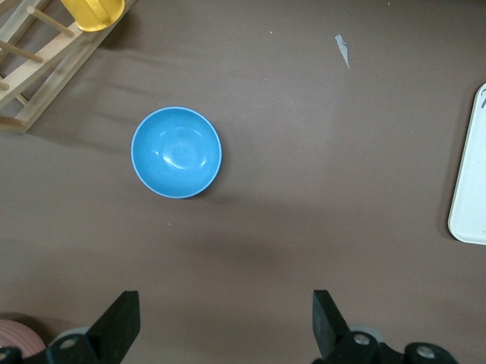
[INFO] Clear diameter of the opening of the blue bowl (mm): 123
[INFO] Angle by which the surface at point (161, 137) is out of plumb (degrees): 56
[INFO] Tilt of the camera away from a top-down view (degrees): 6
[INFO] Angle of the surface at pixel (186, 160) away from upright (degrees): 88
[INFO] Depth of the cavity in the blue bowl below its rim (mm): 39
